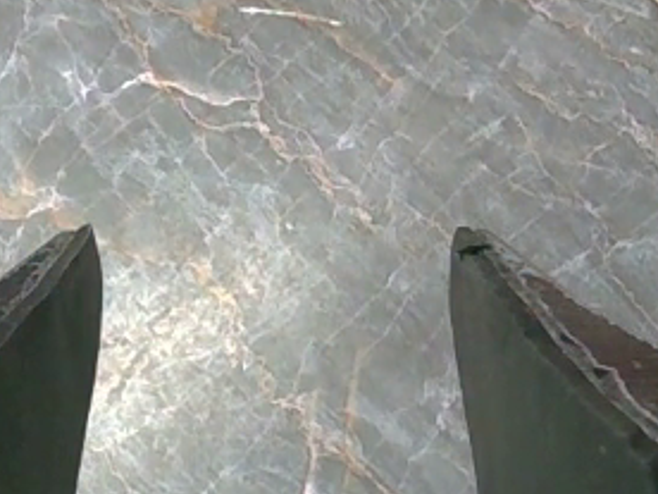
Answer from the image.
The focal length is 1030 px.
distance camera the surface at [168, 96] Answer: 13 in
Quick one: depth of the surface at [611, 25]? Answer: 13 in
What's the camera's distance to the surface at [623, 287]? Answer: 12 in
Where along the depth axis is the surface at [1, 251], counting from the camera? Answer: 12 in
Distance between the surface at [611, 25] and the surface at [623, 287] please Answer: 3 in
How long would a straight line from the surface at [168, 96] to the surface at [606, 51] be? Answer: 5 in
